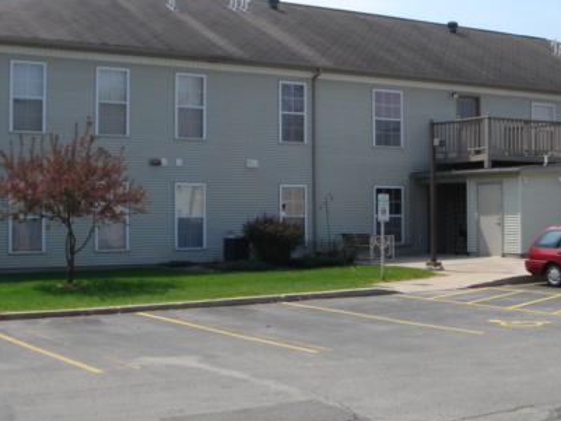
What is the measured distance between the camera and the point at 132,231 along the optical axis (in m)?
24.2

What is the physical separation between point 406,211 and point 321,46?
6158 millimetres

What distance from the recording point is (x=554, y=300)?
17524 mm

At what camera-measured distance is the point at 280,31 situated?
28.9m

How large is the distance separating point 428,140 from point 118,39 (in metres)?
11.1

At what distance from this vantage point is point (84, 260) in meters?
23.5

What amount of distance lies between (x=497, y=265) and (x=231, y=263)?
24.5 ft

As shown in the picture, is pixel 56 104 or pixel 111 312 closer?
pixel 111 312

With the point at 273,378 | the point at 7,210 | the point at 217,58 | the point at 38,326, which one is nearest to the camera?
the point at 273,378

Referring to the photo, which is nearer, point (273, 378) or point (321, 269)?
point (273, 378)

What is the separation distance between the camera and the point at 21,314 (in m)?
15.5

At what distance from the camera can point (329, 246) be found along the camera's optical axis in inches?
1058

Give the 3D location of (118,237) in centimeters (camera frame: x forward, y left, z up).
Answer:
(2407, 441, -72)

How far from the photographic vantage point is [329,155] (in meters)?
27.3

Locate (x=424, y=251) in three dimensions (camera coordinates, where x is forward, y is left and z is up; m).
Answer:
(29.53, -4.91, -1.39)

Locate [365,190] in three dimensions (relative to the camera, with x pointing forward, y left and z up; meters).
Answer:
(28.00, -2.75, 0.63)

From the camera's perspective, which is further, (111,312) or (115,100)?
(115,100)

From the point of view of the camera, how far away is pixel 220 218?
1004 inches

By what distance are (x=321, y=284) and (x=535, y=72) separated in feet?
56.6

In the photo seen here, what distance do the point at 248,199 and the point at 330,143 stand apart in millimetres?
3379

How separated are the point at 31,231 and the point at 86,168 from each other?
5400 mm

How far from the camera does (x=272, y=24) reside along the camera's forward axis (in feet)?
96.2

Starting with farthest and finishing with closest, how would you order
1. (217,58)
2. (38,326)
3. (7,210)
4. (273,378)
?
(217,58) → (7,210) → (38,326) → (273,378)
